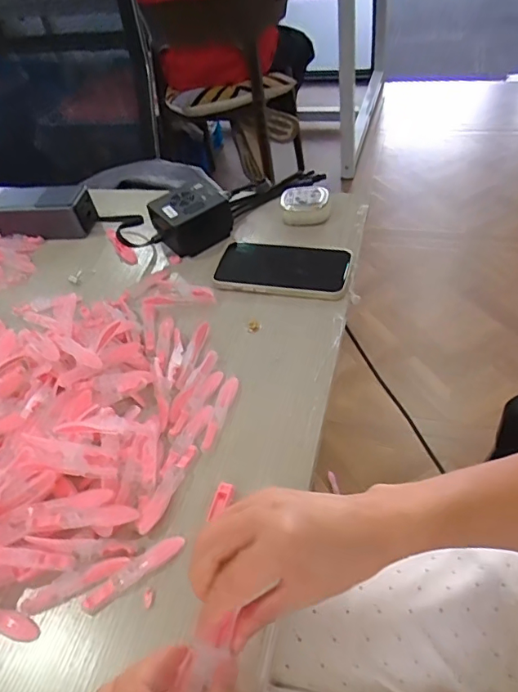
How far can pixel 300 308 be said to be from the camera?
0.512 meters

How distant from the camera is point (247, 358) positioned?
482mm

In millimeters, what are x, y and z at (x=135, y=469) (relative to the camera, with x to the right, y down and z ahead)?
(-97, 96, 390)

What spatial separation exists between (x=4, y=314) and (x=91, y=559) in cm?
32.4

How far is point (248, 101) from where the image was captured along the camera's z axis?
149.0cm

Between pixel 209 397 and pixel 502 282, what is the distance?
132.5 centimetres

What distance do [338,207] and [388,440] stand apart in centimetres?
77.2

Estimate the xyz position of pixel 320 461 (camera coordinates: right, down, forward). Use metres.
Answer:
(0.152, 0.285, 1.228)

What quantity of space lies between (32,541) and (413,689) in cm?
31.0

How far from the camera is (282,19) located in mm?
1738

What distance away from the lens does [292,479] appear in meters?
0.406

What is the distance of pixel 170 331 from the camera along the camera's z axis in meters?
0.505

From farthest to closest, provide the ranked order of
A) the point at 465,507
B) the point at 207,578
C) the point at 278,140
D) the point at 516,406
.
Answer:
the point at 278,140, the point at 516,406, the point at 465,507, the point at 207,578

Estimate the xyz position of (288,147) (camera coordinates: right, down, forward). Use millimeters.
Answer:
(109, -745, 1876)

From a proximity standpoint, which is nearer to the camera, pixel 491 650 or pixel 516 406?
pixel 491 650

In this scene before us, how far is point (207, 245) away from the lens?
0.593 meters

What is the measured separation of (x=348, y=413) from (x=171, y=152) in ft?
3.979

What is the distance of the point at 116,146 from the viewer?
1.779 metres

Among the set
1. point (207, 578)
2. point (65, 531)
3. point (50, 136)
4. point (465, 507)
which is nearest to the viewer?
point (207, 578)

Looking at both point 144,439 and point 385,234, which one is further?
point 385,234

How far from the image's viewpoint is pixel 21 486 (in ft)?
1.273

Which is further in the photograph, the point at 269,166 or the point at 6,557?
the point at 269,166

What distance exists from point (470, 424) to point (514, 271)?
0.541m
